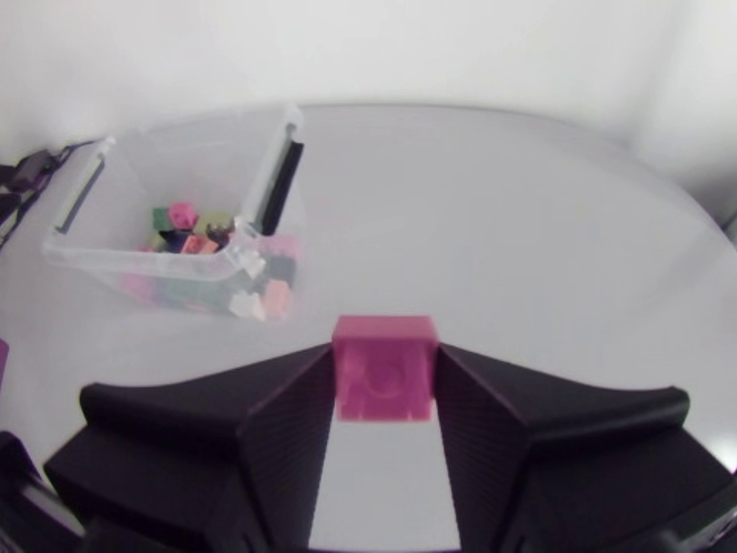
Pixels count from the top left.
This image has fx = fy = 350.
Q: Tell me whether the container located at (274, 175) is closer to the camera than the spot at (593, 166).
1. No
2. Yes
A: 2. Yes
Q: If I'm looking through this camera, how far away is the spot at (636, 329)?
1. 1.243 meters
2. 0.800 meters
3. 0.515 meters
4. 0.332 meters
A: 4. 0.332 meters
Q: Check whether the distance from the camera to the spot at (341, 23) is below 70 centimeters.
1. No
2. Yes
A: 2. Yes
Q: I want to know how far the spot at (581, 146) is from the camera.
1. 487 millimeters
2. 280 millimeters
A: 1. 487 millimeters
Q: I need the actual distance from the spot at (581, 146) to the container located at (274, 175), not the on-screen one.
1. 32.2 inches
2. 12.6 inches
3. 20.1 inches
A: 3. 20.1 inches
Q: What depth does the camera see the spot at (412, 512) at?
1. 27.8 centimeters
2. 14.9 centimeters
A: 1. 27.8 centimeters
